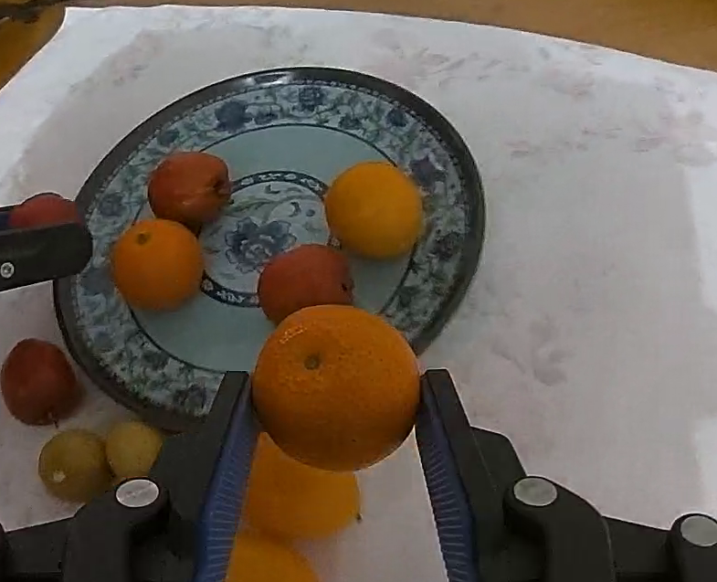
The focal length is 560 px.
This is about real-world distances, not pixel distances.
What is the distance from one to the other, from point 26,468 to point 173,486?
0.15 meters

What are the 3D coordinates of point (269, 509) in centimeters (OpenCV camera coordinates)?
(-2.4, 6.2, 15.1)

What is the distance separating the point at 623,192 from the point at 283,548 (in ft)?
0.61

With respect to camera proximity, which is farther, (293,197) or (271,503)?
(293,197)

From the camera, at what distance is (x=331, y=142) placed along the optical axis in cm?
24.6

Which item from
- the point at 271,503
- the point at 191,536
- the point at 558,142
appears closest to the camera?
the point at 191,536

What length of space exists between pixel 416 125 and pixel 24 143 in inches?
9.30

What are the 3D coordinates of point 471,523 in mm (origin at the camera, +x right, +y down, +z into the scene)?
(17, 34, 77)

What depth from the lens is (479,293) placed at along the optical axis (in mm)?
204

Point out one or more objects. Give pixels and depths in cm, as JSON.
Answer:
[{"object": "apple", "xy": [44, 210], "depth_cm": 17.8}, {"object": "orange", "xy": [337, 396], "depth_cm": 10.5}]

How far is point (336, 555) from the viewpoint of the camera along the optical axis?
16.3 centimetres

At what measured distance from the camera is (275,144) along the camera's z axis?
251 millimetres

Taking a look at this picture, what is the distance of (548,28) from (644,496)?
26.0 cm

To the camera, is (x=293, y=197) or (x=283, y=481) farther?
(x=293, y=197)

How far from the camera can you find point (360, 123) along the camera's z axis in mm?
246

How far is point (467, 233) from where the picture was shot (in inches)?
7.82

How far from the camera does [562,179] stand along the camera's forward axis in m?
0.23

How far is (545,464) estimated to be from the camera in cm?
16.8
